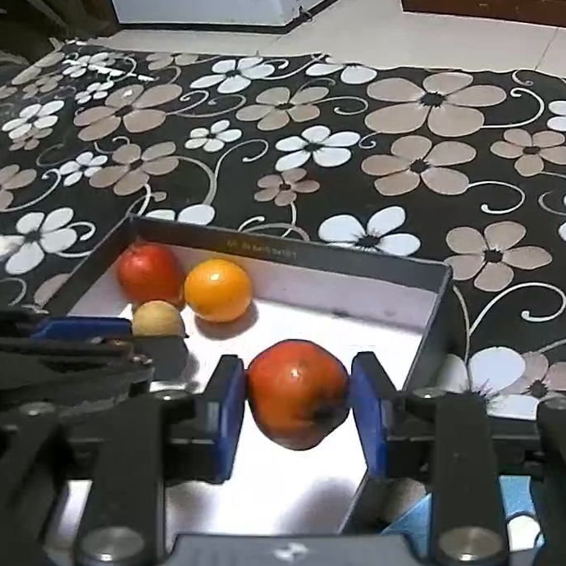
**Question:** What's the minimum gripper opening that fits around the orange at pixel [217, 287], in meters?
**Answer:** About 0.032 m

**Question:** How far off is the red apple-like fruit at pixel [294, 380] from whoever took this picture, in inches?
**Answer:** About 5.3 in

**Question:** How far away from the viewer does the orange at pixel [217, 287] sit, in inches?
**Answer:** About 10.9 in

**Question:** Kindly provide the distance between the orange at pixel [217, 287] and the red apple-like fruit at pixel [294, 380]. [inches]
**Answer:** About 5.8 in

